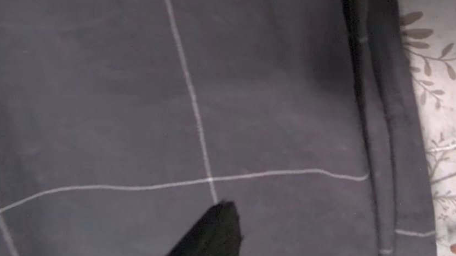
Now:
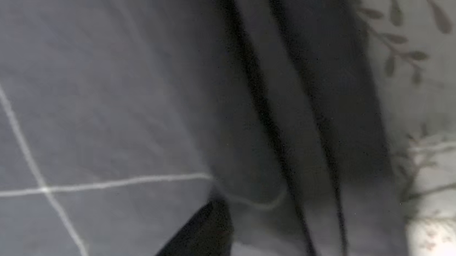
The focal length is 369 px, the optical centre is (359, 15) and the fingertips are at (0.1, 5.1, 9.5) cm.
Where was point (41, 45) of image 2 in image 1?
[231, 88]
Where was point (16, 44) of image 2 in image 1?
[216, 88]
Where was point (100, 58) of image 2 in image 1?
[263, 95]
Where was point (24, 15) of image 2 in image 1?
[228, 70]
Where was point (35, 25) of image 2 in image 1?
[232, 77]
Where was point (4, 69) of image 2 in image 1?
[204, 101]
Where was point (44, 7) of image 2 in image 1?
[240, 66]
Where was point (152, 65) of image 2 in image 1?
[295, 99]
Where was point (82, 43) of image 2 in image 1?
[255, 86]
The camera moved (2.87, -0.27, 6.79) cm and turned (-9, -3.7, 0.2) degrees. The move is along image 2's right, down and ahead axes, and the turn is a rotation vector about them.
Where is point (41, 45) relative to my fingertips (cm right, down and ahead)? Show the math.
In image 1: (231, 88)
Lens distortion: small
With the camera's turn undone = (231, 88) rotated by (9, 3.7, -0.2) degrees = (259, 29)
Shift in x = 259 - 41 = 218 px
Pixels from centre = 259 - 359 = -100 px
Depth = (focal length × move right - pixels from centre × move ahead) / shift = (369 × 2.87 - (-100) × 6.79) / 218 = (1059.03 - (-679)) / 218 = 1738.03 / 218 = 8.0 cm
Right of the camera = (x - centre x) × depth / focal length = (41 - 359) × 8.0 / 369 = -6.9 cm
Down from the camera = (y - centre y) × depth / focal length = (45 - 15) × 8.0 / 369 = 0.7 cm
From the fingertips = (right, down, depth) - fingertips = (-6.9, 0.7, 8.0) - (0.1, 5.1, 9.5) = (-7.0, -4.4, -1.5) cm
Between the fingers? no
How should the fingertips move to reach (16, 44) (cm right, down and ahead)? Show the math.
In image 1: (216, 88)
Lens distortion: small
With the camera's turn undone = (216, 88) rotated by (9, 3.7, -0.2) degrees = (245, 29)
Shift in x = 245 - 16 = 229 px
Pixels from centre = 245 - 359 = -114 px
Depth = (focal length × move right - pixels from centre × move ahead) / shift = (369 × 2.87 - (-114) × 6.79) / 229 = (1059.03 - (-774.06)) / 229 = 1833.09 / 229 = 8.0 cm
Right of the camera = (x - centre x) × depth / focal length = (16 - 359) × 8.0 / 369 = -7.4 cm
Down from the camera = (y - centre y) × depth / focal length = (44 - 15) × 8.0 / 369 = 0.6 cm
From the fingertips = (right, down, depth) - fingertips = (-7.4, 0.6, 8.0) - (0.1, 5.1, 9.5) = (-7.5, -4.5, -1.5) cm
Between the fingers? no
